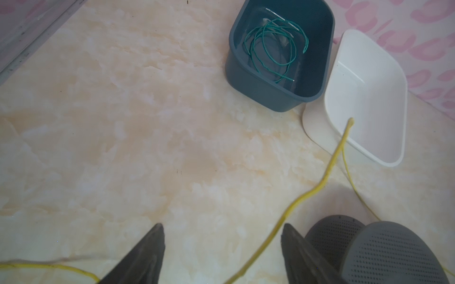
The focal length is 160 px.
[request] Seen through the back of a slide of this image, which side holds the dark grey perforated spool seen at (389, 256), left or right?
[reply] left
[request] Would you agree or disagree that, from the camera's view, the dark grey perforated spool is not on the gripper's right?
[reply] disagree
